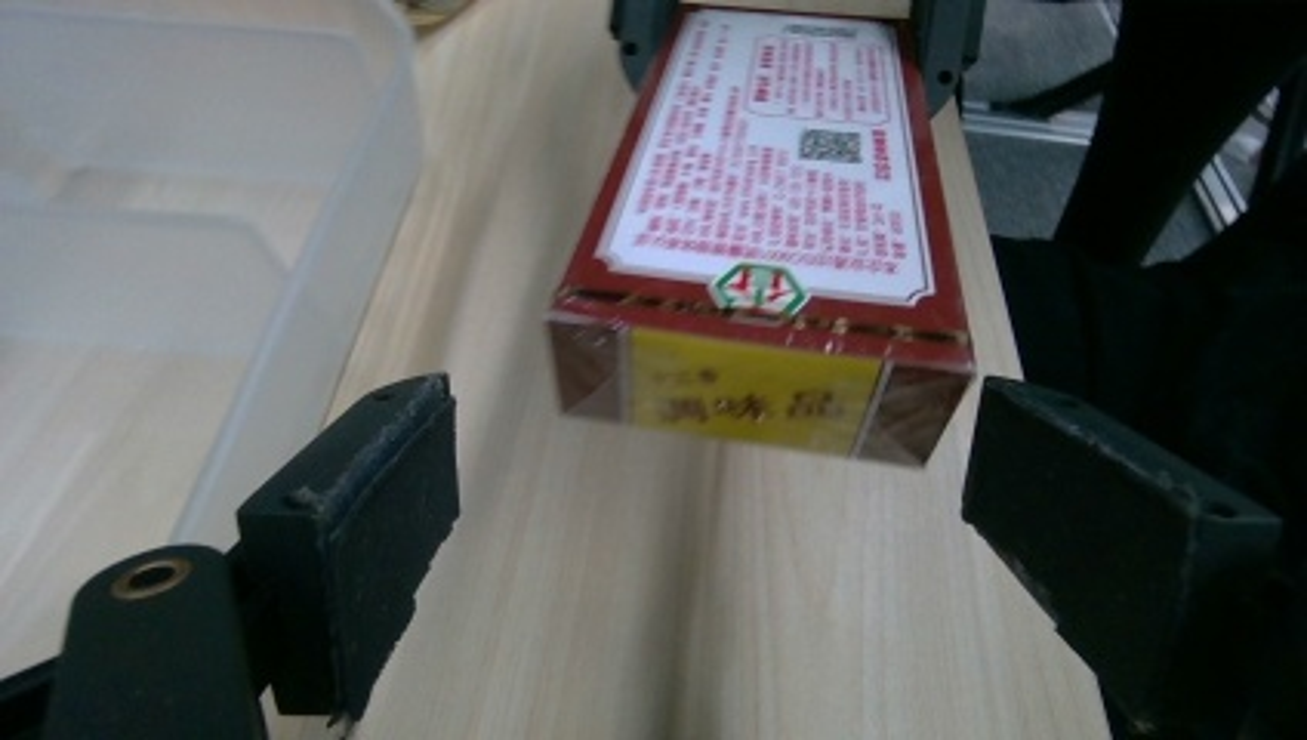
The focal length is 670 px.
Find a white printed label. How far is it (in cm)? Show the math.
Pixel: (775, 168)
Opposite edges: (642, 136), (912, 166)
Size in pixels = √((912 − 642)² + (166 − 136)²) = 272 px
Actual size ≈ 5.1 cm
Distance from the camera = focal length × actual size / size in pixels = 670 × 5.1 / 272 = 12.6 cm
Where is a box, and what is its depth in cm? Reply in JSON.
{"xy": [759, 312], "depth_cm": 9.8}
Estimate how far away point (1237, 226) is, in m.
0.317
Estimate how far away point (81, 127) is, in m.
0.231
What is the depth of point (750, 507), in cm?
18.7
